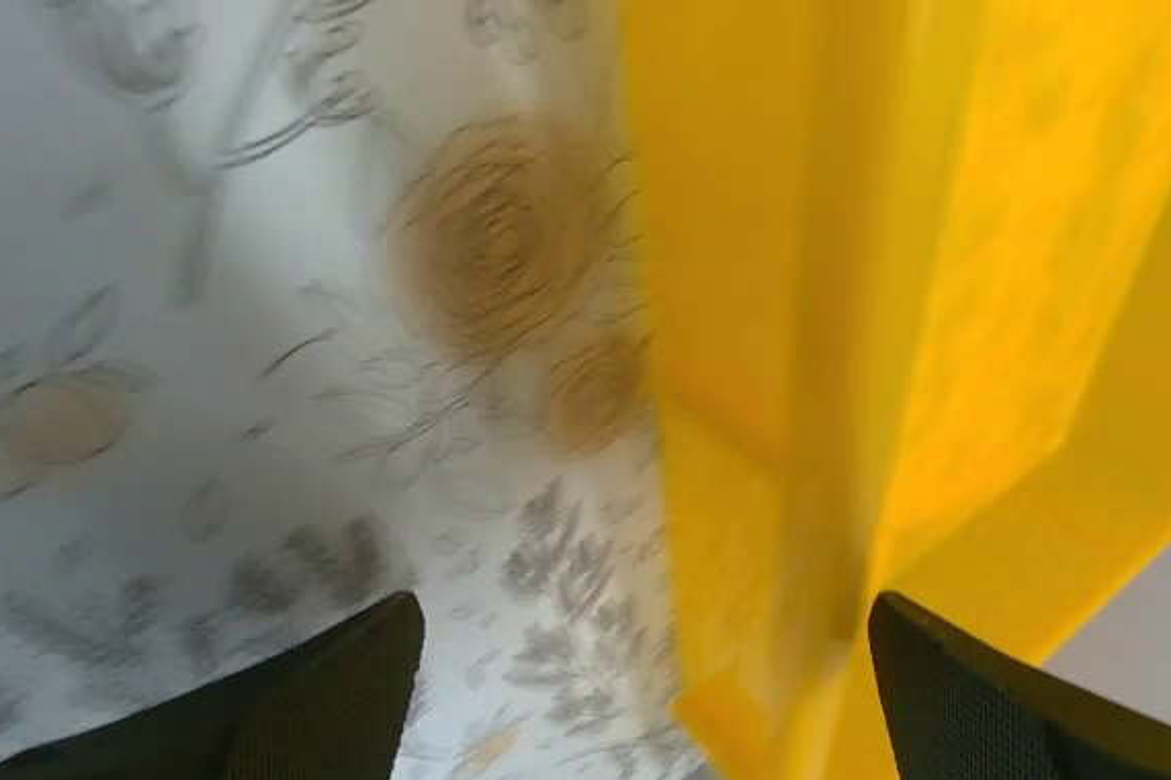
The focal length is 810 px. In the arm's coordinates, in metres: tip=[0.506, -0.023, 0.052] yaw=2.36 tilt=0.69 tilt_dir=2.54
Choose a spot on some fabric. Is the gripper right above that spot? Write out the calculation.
Fabric: pixel (318, 342)
Spot straight below the gripper: (535, 500)
Offset right in the picture ≈ -0.033 m
Offset up in the picture ≈ 0.052 m
Picture right, in the arm's axes = (cos(yaw), sin(yaw)) = (cos(2.36), sin(2.36)) = (-0.710, 0.704)
Picture up, in the arm's axes = (-sin(yaw), cos(yaw)) = (-0.704, -0.710)
Move = offset right * picture right + offset up * picture up = -0.033 * (-0.710, 0.704) + 0.052 * (-0.704, -0.710) = (-0.013, -0.060) m
Target = tip + move = (0.506, -0.023) + (-0.013, -0.060) = (0.493, -0.083) m
Distance to move = sqrt((-0.013)^2 + (-0.060)^2) = 0.061 m
Lined up (within 0.02 m)? 0.061 >= 0.02, so no
